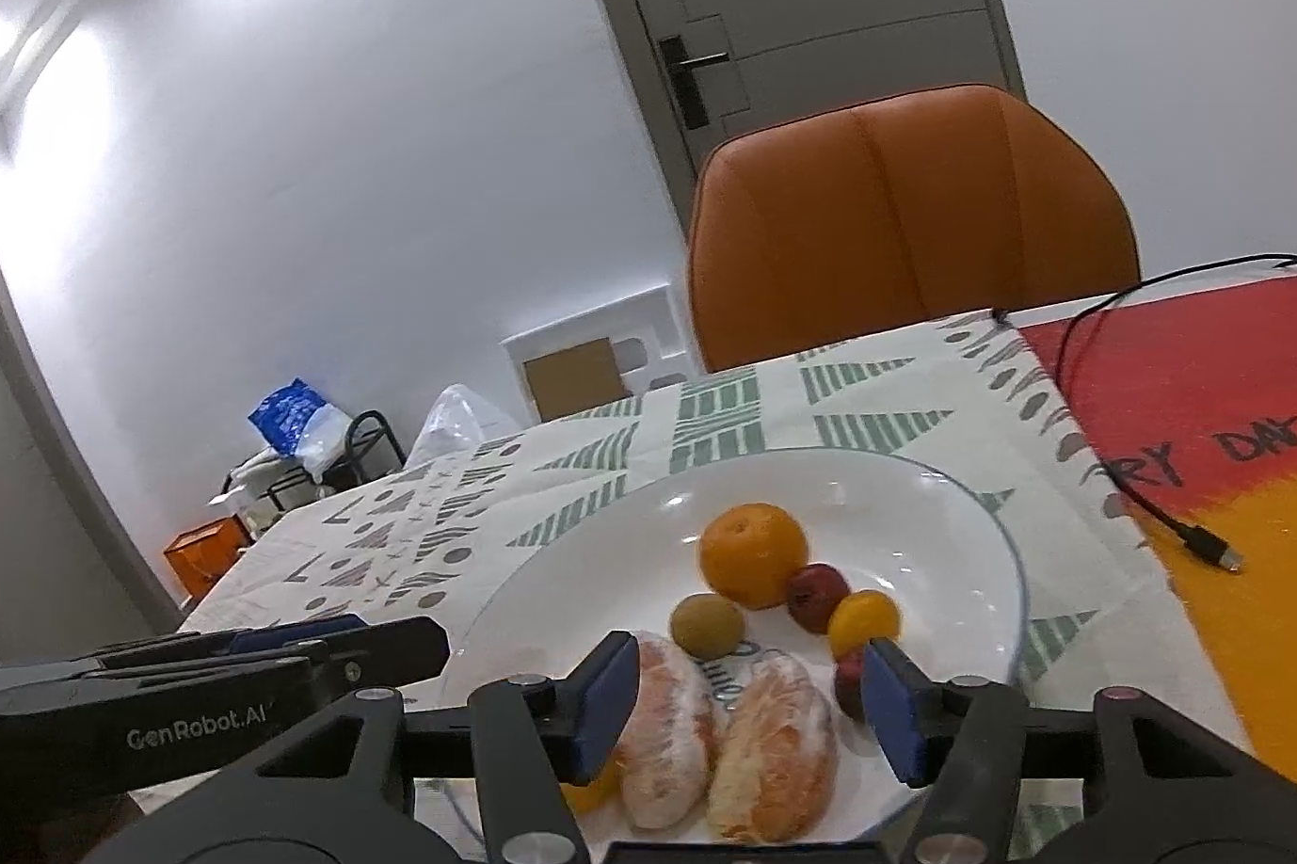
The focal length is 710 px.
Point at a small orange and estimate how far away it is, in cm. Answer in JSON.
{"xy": [755, 544], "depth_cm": 26.3}
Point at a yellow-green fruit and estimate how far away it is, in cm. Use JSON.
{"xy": [708, 625], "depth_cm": 25.5}
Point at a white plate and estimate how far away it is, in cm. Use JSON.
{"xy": [902, 527], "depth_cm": 26.4}
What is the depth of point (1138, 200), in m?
1.197
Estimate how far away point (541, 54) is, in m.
1.403
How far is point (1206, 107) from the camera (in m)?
0.902
